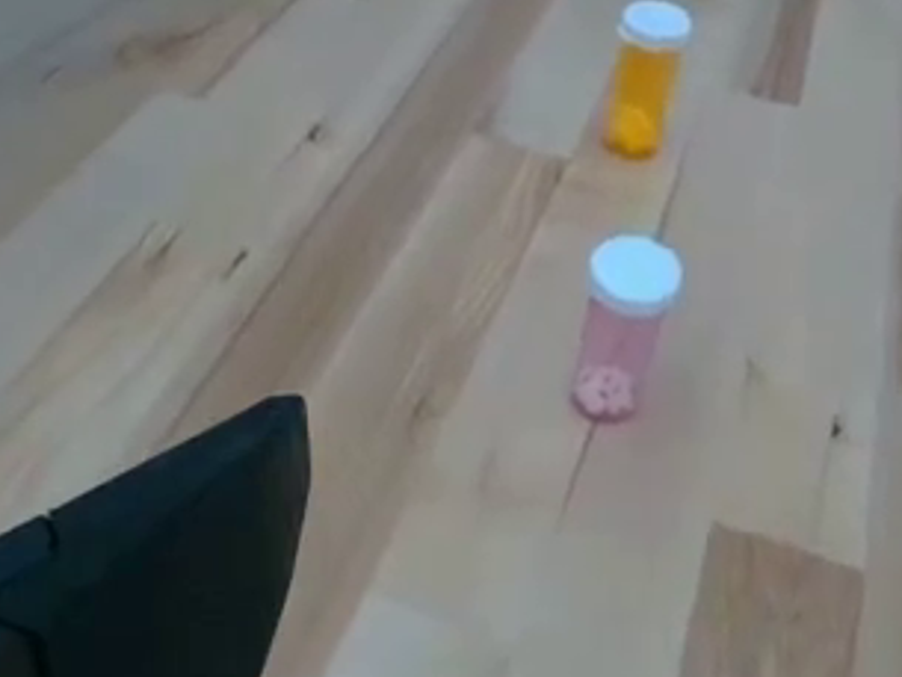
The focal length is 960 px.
Query: To reach the pink medicine bottle near (634,273) from the image centre, should the gripper move away from or towards the image's left edge?
Options: away from | towards
Result: away from
Query: If the photo were rotated 90 degrees clockwise, which would be further right: the small orange bottle near (655,25) or the pink medicine bottle near (634,273)?
Options: the pink medicine bottle | the small orange bottle
Result: the small orange bottle
Query: If the photo were rotated a quarter turn clockwise, would the pink medicine bottle near (634,273) end up nearer the bottom or top?
Options: top | bottom
Result: bottom
Query: If you spun the picture half a turn, which of the small orange bottle near (655,25) or the pink medicine bottle near (634,273) would sit lower in the frame?
Options: the small orange bottle | the pink medicine bottle
Result: the small orange bottle
